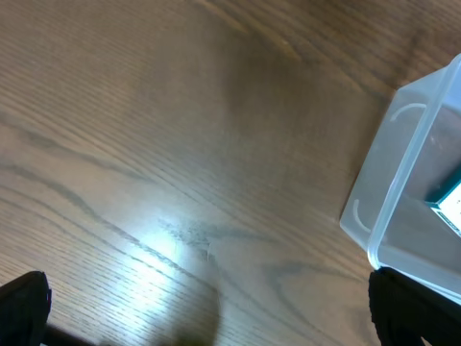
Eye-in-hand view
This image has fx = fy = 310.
Lateral offset direction of the container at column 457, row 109 relative to the TCP: left or right?
(A) left (B) right
-> B
Is the container beyond where the jaws end up after a 10 centimeters advance along their pointing direction?
(A) Yes (B) No
-> A
